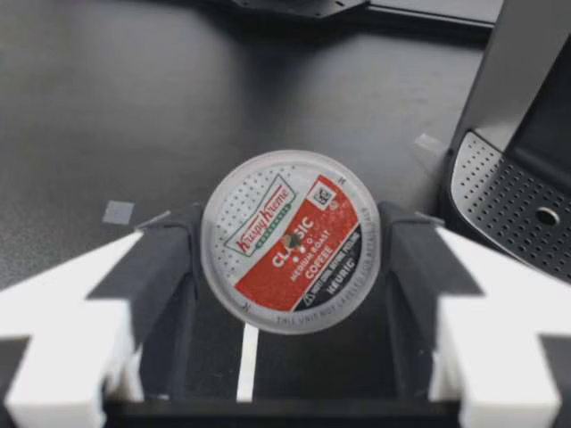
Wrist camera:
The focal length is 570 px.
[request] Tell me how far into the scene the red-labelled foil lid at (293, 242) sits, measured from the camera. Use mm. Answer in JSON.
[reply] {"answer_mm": 121}
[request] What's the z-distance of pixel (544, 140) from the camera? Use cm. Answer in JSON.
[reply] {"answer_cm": 45.2}
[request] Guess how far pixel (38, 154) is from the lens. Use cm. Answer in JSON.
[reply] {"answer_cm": 45.1}
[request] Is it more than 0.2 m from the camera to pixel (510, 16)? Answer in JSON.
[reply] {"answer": true}
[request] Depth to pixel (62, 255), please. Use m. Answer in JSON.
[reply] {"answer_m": 0.392}
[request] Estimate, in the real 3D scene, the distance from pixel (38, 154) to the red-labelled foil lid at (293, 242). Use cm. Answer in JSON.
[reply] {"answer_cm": 38.8}
